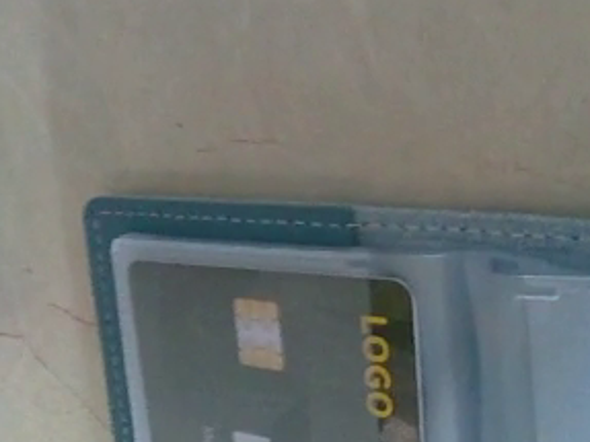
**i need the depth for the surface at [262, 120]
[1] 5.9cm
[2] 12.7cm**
2

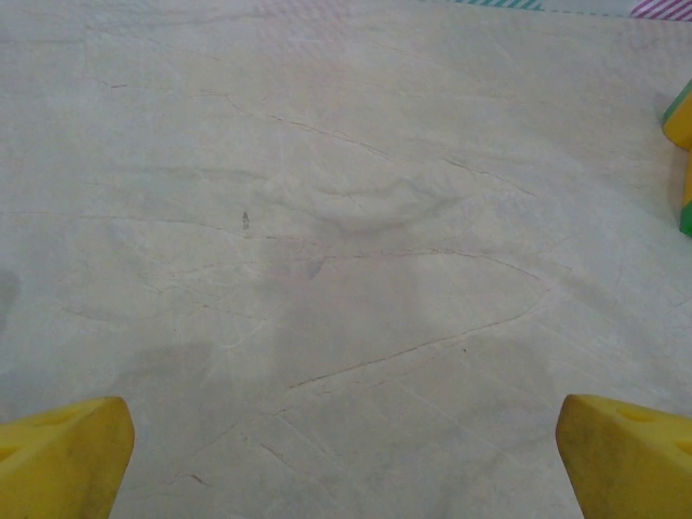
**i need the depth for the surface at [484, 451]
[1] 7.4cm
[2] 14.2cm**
2

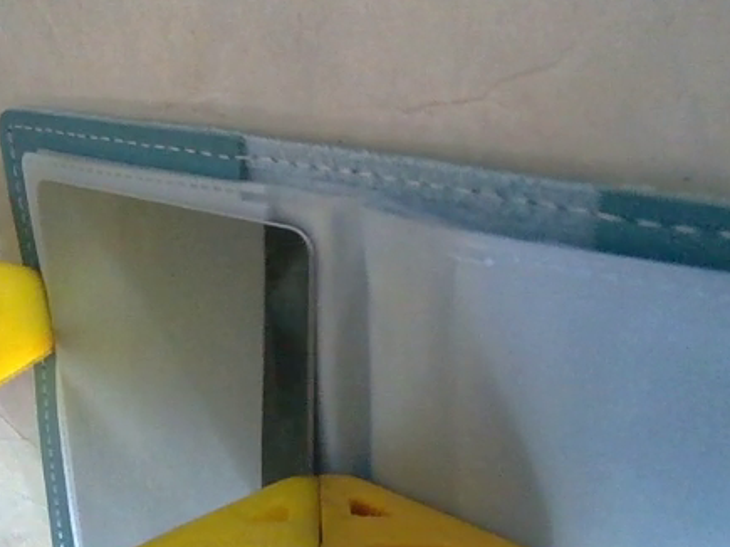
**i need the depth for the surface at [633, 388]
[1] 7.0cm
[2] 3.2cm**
1

